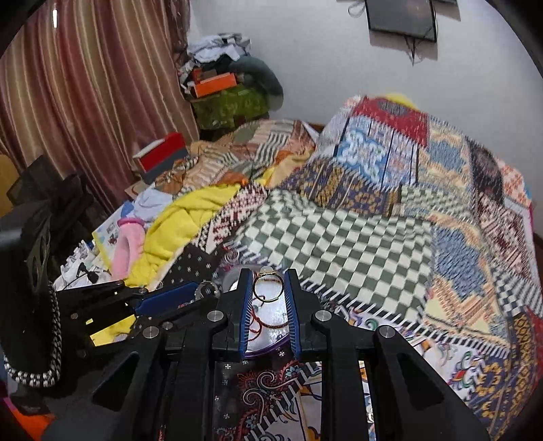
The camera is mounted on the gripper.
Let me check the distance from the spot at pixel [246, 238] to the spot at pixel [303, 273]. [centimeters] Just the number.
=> 8.7
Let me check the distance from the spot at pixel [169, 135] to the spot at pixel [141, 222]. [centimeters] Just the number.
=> 65.3
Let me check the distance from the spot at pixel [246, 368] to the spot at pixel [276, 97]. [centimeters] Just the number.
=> 173.5
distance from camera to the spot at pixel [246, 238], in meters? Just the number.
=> 0.271
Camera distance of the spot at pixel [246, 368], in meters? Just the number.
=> 0.173
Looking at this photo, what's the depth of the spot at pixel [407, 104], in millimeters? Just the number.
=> 904
